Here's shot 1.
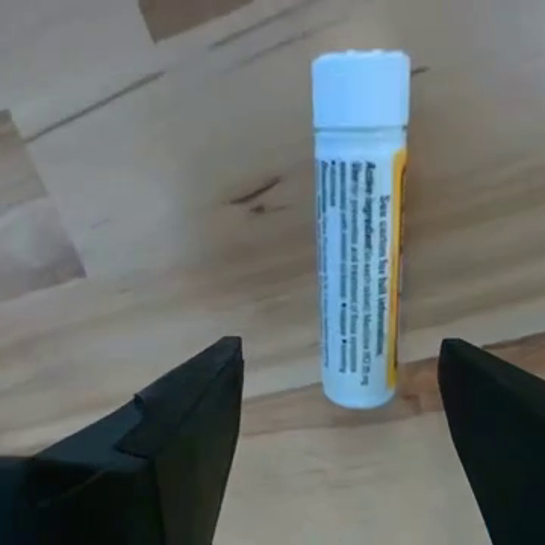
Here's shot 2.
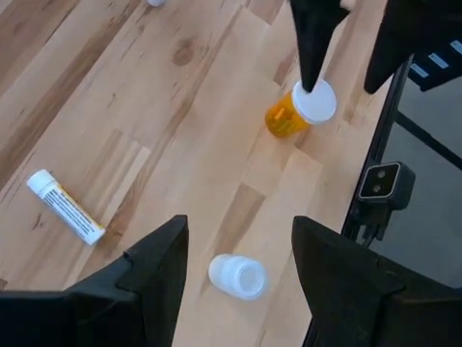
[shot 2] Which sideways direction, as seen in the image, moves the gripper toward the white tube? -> left
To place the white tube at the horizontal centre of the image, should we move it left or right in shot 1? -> left
